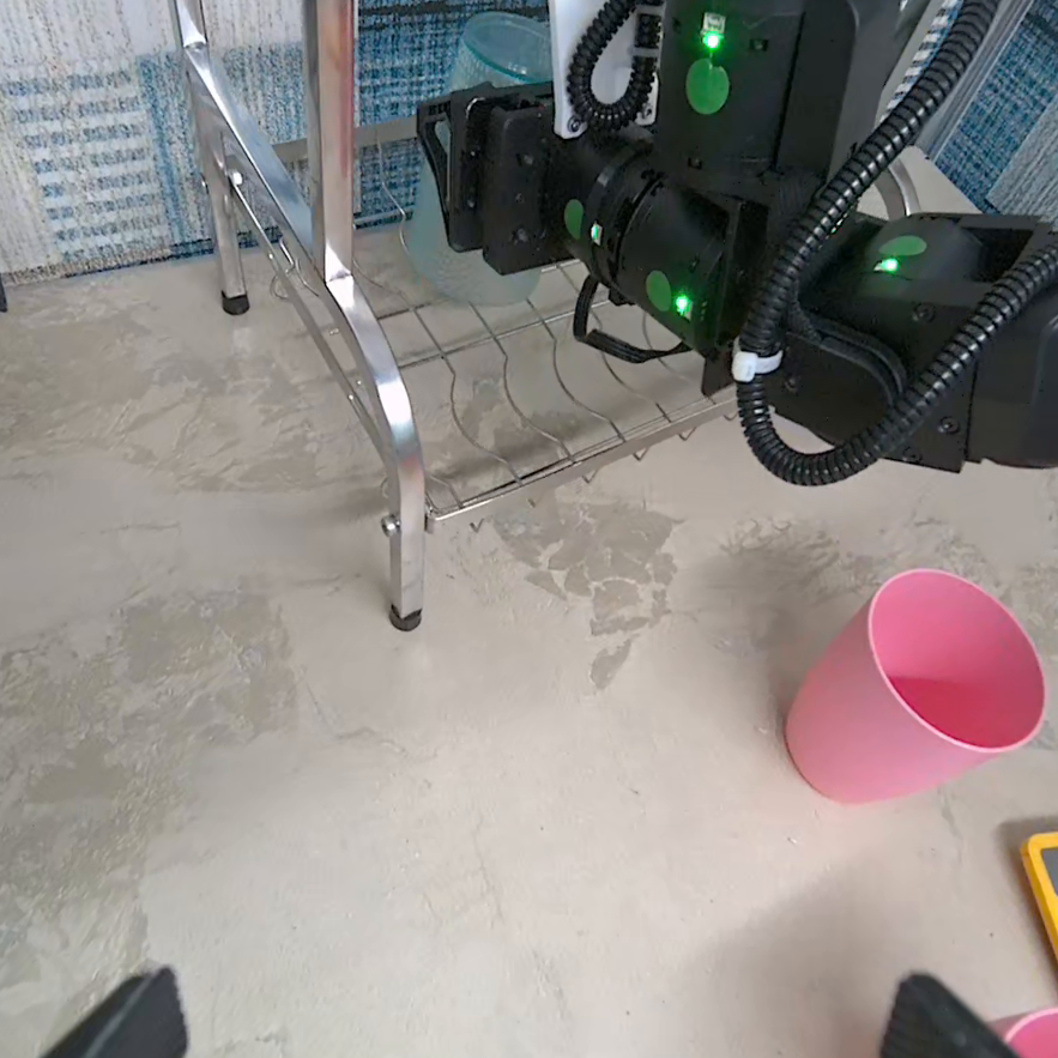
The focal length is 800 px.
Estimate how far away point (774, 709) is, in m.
0.426
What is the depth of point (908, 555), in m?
0.497
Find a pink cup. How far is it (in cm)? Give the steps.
Location: (961, 682)
Opposite edges: (786, 742), (1023, 629)
Size in pixels = sqrt((1023 - 786)**2 + (742 - 629)**2) = 263 px
Physical size ~ 11.6 cm
Distance from the camera = focal length * physical size / size in pixels = 800 * 11.6 / 263 = 35.3 cm
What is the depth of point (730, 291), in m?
0.291
